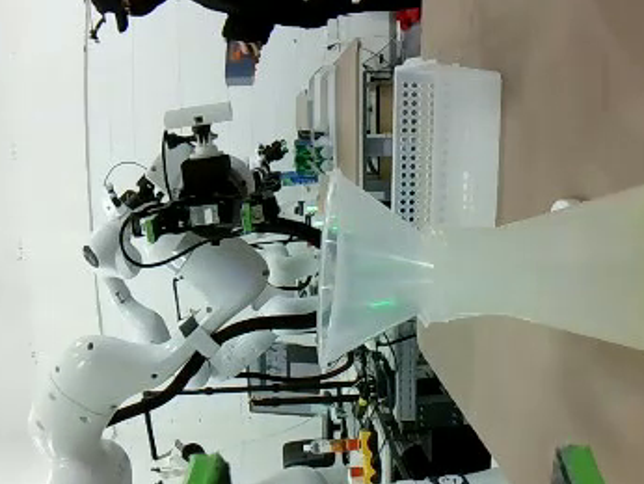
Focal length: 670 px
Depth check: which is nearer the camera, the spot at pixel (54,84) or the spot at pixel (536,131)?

the spot at pixel (536,131)

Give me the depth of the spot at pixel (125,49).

4.17m

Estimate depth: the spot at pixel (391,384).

2.07m

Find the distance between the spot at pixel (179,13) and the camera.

4.17m

